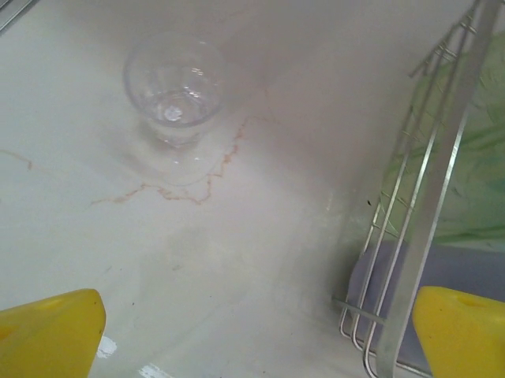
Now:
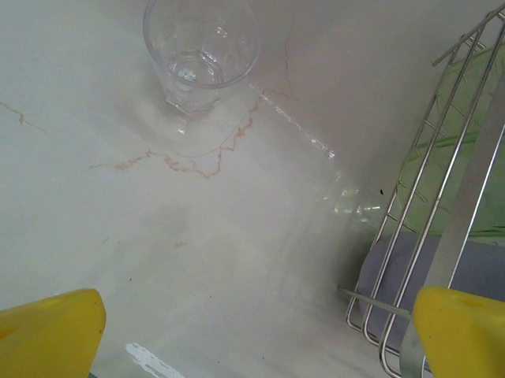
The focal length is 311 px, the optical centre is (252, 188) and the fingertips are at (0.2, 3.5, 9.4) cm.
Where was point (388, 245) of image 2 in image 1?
[372, 254]
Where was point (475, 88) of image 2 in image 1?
[441, 97]
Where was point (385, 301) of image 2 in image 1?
[368, 310]
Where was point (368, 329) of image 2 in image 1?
[357, 337]
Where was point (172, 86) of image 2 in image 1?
[157, 124]
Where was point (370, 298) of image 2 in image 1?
[357, 308]
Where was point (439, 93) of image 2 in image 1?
[414, 104]
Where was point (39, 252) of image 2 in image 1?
[50, 283]
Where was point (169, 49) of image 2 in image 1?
[155, 91]
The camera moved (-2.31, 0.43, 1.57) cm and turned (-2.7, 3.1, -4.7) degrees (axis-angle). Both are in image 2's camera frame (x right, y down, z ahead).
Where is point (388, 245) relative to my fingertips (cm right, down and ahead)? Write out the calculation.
In image 1: (372, 254)
Lens distortion: small
Without the rotation = (372, 254) rotated by (2.7, -3.1, 4.7) degrees = (347, 246)
Shift in x = 347 − 388 = -41 px
Pixels from centre = 347 − 252 = 95 px
Depth = (focal length × move right − pixels from centre × move ahead) / shift = (311 × (-2.31) − 95 × 1.57) / (-41) = (-718.41 − 149.15) / (-41) = -867.56 / (-41) = 21.2 cm
Right of the camera = (x − centre x) × depth / focal length = (388 − 252) × 21.2 / 311 = 9.3 cm
Down from the camera = (y − centre y) × depth / focal length = (245 − 188) × 21.2 / 311 = 3.9 cm
Offset = (right, down, depth) − fingertips = (9.3, 3.9, 21.2) − (0.2, 3.5, 9.4) = (9.1, 0.4, 11.8) cm
Is that point where the fingertips would close? no
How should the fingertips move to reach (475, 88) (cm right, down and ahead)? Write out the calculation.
In image 1: (441, 97)
Lens distortion: small
Without the rotation = (441, 97) rotated by (2.7, -3.1, 4.7) degrees = (428, 99)
Shift in x = 428 − 475 = -47 px
Pixels from centre = 428 − 252 = 176 px
Depth = (focal length × move right − pixels from centre × move ahead) / shift = (311 × (-2.31) − 176 × 1.57) / (-47) = (-718.41 − 276.32) / (-47) = -994.73 / (-47) = 21.2 cm
Right of the camera ≈ 15.4 cm
Down from the camera ≈ -6.9 cm
Offset = (right, down, depth) − fingertips = (15.4, -6.9, 21.2) − (0.2, 3.5, 9.4) = (15.2, -10.4, 11.8) cm
Is that point where the fingertips would close? no
